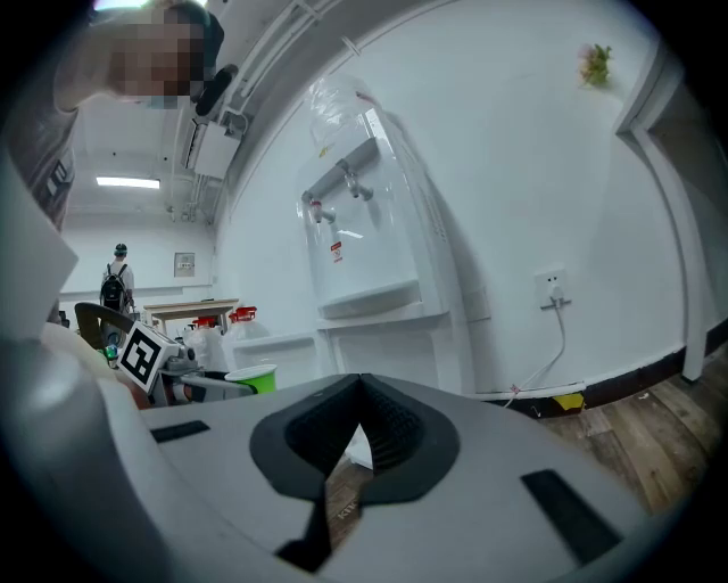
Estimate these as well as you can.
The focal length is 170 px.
The point at <272, 339> sits 40.9 centimetres from the camera.
Comparing the point at <423, 185> and the cup at <253, 378>, the smaller distance from the camera belongs to the cup at <253, 378>.
Straight-line distance, the point at <338, 397> to the cup at <253, 378>: 16.5 centimetres.
The point at <375, 136> lies at roughly 27.1 centimetres from the camera.
